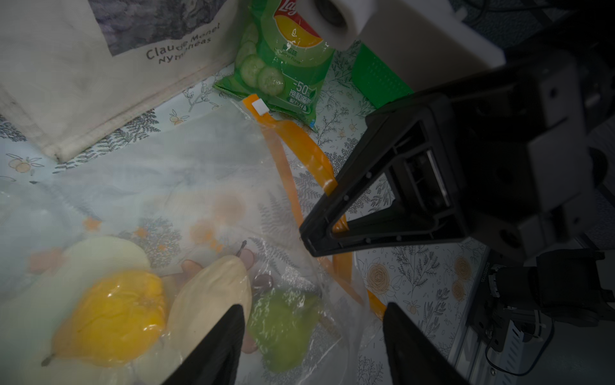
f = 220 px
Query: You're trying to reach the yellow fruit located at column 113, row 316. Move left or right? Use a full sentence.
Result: The side of the gripper that the yellow fruit located at column 113, row 316 is on is the left.
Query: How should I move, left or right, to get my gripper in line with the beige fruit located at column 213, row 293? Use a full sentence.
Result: Relative to my fingers, the beige fruit located at column 213, row 293 is on my left.
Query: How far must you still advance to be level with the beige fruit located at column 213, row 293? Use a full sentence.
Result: Depth-wise, along the approach, the beige fruit located at column 213, row 293 lies in front of the fingers by 83 mm.
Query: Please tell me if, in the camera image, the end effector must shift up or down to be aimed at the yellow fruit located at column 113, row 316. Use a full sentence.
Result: In the wrist camera image, pointing straight at the yellow fruit located at column 113, row 316 requires the gripper to move down.
